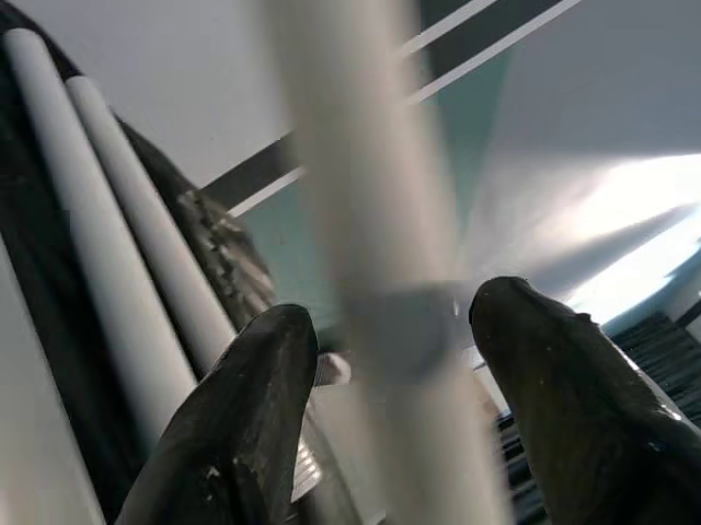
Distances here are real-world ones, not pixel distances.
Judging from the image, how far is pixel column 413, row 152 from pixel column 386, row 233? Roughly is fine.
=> 0.02 m.
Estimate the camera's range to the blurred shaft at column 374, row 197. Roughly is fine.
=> 0.09 m.
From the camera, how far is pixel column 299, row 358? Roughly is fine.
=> 0.08 m.
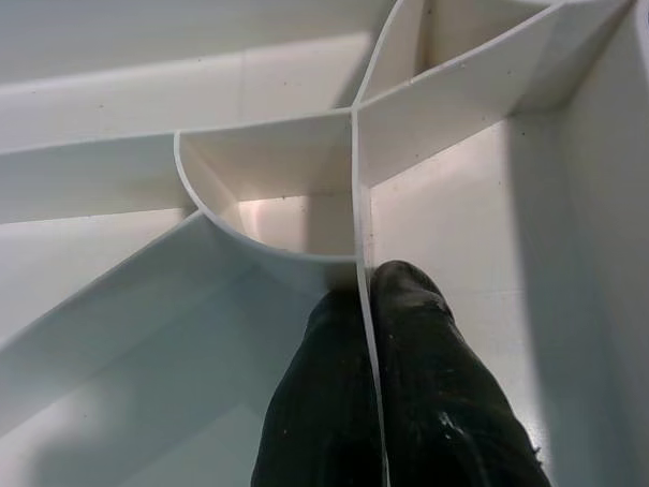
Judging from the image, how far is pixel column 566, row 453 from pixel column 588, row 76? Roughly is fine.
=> 0.08 m.
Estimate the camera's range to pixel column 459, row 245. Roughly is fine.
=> 0.11 m.
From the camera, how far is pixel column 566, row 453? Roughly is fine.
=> 0.08 m.
